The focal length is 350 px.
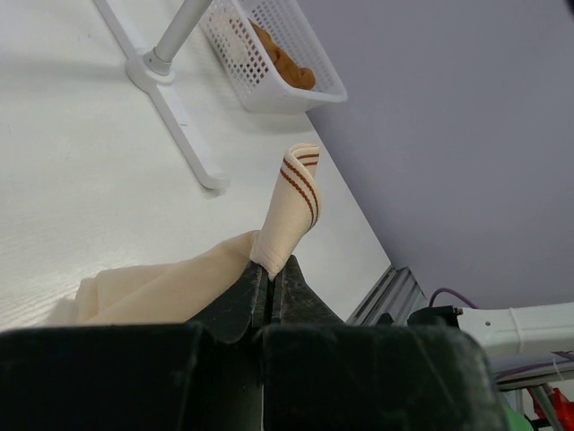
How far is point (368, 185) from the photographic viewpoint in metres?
0.810

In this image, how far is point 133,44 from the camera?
0.446 m

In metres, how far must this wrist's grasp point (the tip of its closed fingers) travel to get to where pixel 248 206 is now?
0.364

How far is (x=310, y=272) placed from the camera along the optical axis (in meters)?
0.548

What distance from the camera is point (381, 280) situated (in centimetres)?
71.9

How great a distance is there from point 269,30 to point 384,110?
1.007 ft

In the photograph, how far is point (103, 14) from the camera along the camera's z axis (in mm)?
452

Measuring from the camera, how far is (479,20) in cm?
62.6

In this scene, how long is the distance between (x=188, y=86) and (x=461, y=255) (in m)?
0.633

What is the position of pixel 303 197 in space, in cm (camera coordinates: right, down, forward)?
(0.5, -0.9, 13.0)

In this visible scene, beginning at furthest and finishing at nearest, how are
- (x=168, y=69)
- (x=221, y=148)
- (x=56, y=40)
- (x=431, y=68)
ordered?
1. (x=431, y=68)
2. (x=221, y=148)
3. (x=168, y=69)
4. (x=56, y=40)

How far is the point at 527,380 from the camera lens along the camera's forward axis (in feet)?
2.285

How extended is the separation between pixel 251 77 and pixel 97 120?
0.883 feet

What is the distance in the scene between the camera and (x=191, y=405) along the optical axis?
1.49 inches

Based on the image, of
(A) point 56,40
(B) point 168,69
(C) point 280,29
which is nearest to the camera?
(A) point 56,40

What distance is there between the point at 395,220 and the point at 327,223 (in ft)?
0.750

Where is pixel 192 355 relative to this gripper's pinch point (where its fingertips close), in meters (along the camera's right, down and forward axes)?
(-0.005, -0.002, -0.112)

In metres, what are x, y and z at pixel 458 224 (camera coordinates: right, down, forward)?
(0.358, 0.007, 0.738)

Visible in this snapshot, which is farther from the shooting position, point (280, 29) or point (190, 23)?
point (280, 29)

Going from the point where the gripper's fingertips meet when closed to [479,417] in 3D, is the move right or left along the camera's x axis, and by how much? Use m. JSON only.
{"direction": "right", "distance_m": 0.022}

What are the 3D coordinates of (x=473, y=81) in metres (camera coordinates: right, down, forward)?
(0.347, -0.263, 0.657)

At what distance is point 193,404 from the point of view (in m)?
0.039

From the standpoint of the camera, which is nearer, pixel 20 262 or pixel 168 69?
pixel 20 262

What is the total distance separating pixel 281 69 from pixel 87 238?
474 millimetres

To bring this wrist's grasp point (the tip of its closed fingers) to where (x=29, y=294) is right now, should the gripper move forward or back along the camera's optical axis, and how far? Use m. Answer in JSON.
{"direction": "forward", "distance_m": 0.120}

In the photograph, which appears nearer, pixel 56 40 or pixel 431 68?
pixel 56 40

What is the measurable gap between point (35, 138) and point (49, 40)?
0.135m
